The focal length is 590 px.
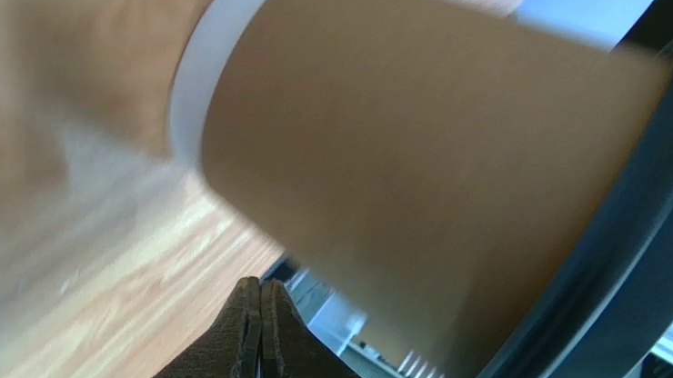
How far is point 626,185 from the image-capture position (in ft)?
0.319

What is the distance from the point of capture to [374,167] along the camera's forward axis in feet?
0.362

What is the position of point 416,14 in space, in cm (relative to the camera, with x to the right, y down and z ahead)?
(1.5, -3.4, 11.9)

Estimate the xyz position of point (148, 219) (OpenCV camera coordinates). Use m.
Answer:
(-0.050, 0.008, 0.152)

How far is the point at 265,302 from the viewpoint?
0.402 feet

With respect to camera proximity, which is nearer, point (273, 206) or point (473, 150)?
point (473, 150)

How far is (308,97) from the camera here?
0.116 m

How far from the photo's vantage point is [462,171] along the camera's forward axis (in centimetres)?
10.5

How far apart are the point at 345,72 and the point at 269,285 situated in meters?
0.052

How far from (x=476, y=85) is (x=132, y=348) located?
139 mm

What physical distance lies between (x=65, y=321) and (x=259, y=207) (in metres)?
0.059

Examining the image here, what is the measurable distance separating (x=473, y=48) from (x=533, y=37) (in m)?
0.012

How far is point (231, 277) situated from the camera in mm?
246

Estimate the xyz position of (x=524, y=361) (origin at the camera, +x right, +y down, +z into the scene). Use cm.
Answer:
(3.2, 3.0, 10.5)

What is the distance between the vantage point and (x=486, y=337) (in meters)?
0.107

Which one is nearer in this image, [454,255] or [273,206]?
[454,255]

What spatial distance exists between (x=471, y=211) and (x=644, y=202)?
25 millimetres

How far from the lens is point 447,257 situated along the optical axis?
0.349 feet

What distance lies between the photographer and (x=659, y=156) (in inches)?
3.85

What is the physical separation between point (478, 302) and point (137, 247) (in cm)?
9.2
